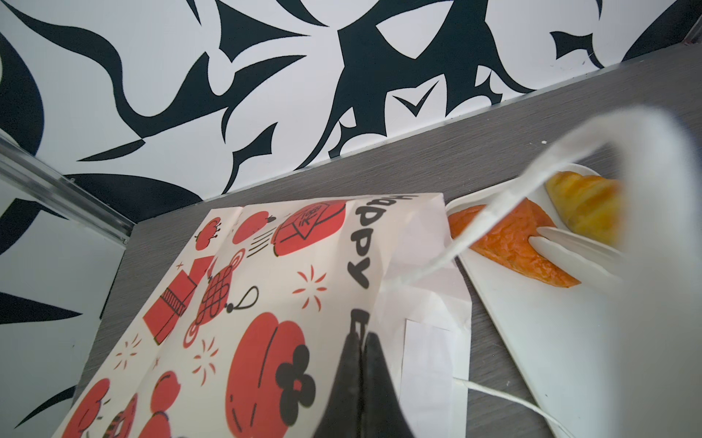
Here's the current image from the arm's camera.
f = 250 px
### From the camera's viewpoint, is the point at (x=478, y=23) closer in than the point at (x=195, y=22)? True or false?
False

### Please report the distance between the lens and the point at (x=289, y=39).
Approx. 0.335 m

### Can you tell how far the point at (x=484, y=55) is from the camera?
Approx. 0.420 m

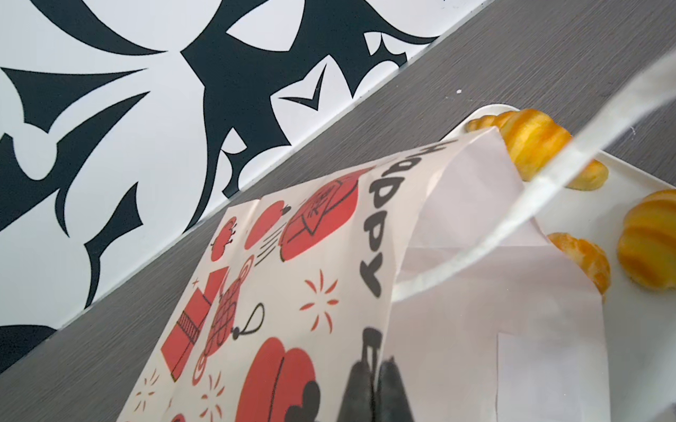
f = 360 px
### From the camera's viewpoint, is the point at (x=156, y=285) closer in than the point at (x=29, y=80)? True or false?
False

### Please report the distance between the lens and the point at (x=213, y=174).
Approx. 0.512 m

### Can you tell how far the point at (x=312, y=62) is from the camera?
Approx. 0.498 m

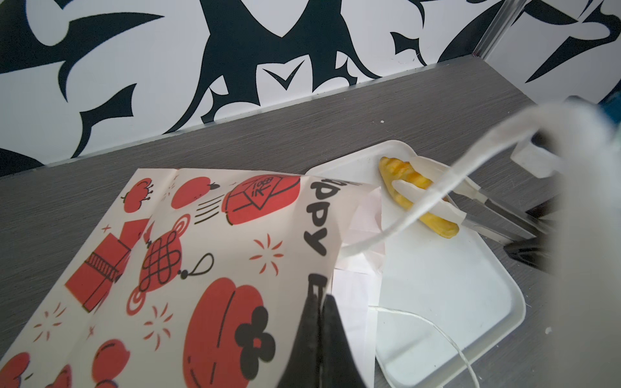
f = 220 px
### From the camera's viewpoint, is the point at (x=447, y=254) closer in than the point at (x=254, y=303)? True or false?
False

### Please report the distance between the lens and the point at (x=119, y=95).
Approx. 0.343 m

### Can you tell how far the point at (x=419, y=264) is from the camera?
Approx. 0.314 m

